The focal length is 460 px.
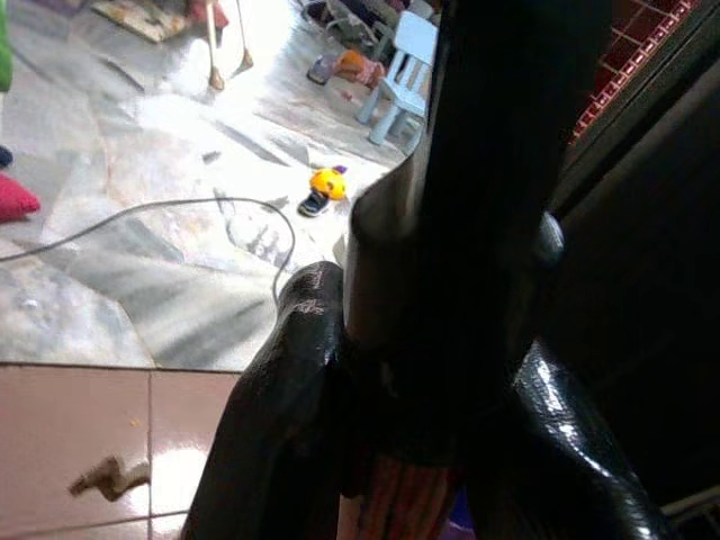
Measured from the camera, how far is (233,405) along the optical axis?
6.1cm

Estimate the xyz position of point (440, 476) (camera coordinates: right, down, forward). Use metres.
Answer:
(0.012, 0.032, 0.070)

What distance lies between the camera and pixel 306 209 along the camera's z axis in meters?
1.606

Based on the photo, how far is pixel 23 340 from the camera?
2.745ft

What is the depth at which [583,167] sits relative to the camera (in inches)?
37.16

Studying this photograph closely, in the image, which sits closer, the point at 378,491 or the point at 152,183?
the point at 378,491

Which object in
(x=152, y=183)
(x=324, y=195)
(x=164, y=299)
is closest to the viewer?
(x=164, y=299)

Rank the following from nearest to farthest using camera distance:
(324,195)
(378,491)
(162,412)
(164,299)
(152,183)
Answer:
(378,491) < (162,412) < (164,299) < (152,183) < (324,195)

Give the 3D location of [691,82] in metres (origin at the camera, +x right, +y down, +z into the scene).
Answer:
(0.617, -0.345, 0.854)

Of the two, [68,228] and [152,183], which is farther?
[152,183]

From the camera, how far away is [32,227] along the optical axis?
101.1 centimetres

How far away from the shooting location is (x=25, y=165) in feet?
3.696

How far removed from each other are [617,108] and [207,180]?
3.763 feet

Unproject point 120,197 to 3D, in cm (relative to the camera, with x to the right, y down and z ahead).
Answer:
(-63.9, -18.6, 121.7)

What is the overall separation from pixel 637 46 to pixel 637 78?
5.3cm

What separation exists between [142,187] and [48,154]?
230 mm

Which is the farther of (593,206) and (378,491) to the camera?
(593,206)

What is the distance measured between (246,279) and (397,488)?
120.9cm

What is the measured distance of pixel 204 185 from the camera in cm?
144.4

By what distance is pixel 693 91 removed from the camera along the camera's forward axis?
0.851 m

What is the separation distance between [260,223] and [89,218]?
47.9 cm

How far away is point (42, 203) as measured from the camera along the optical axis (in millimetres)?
1074

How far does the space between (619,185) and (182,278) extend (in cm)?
101.4
